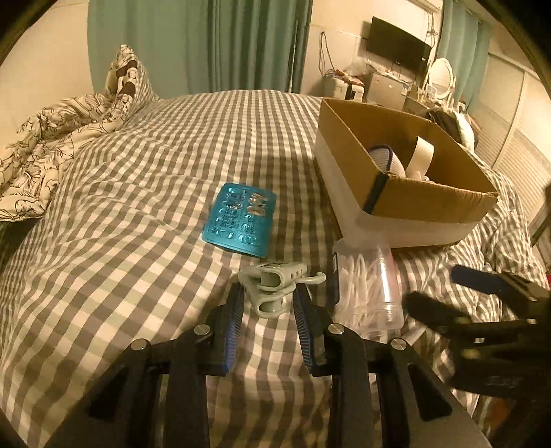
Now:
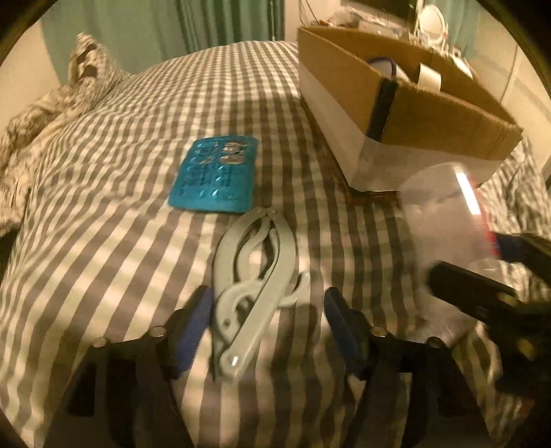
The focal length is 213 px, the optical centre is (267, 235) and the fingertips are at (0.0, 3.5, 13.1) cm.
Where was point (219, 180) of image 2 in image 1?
[245, 227]
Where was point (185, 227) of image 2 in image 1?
[218, 259]
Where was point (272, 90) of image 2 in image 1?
[291, 149]
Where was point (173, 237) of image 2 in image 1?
[212, 265]
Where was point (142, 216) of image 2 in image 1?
[185, 244]
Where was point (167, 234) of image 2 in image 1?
[207, 262]
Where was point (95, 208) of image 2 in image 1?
[143, 228]
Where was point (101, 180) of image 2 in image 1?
[140, 202]
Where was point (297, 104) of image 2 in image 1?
[311, 166]
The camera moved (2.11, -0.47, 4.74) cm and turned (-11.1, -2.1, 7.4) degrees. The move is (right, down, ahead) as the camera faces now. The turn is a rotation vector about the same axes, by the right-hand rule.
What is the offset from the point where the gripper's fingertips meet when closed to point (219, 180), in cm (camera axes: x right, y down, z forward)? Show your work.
Same point in image 1: (245, 227)
Lens distortion: small
Corrected for the turn = (245, 227) rotated by (11.1, 2.1, -7.4) degrees = (249, 188)
Shift in x = 249 - 219 = 30 px
Pixels from centre = 249 - 267 = -18 px
Depth = (focal length * move right - pixels from centre * move ahead) / shift = (213 * 2.11 - (-18) * 4.74) / 30 = (449.43 - (-85.32)) / 30 = 534.75 / 30 = 17.8 cm
Right of the camera ~ -4.2 cm
Down from the camera ~ -4.8 cm
Offset = (right, down, depth) - fingertips = (-4.2, -4.8, 17.8) - (0.0, 3.5, 13.1) = (-4.2, -8.3, 4.7) cm
Between the fingers? no
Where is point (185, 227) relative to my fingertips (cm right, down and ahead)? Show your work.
Same point in image 1: (218, 259)
Lens distortion: too large to triangulate
Depth by eye ~ 14.3 cm
Right of the camera ~ -5.8 cm
Down from the camera ~ -0.6 cm
Offset = (right, down, depth) - fingertips = (-5.8, -0.6, 14.3) - (0.0, 3.5, 13.1) = (-5.8, -4.1, 1.2) cm
Between the fingers? no
